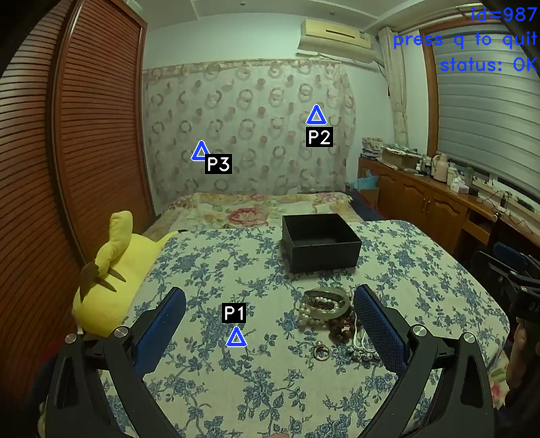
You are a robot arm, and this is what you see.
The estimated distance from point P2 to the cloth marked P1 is 225 cm.
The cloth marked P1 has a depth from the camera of 24 cm.
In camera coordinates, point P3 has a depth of 199 cm.
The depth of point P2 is 195 cm.
